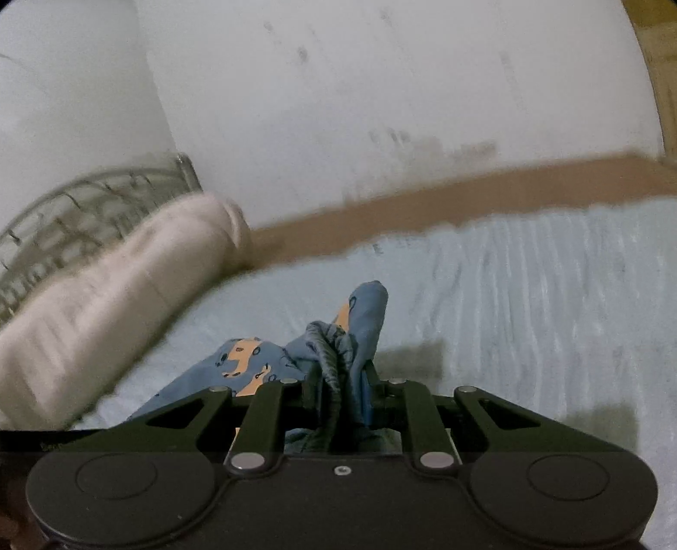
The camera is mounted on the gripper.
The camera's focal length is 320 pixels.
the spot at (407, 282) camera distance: 0.396 metres
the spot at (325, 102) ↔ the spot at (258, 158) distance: 0.473 metres
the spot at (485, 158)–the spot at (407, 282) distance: 0.970 metres
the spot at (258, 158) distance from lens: 1.535 metres
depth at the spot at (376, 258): 0.510 metres
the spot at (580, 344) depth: 0.186 metres
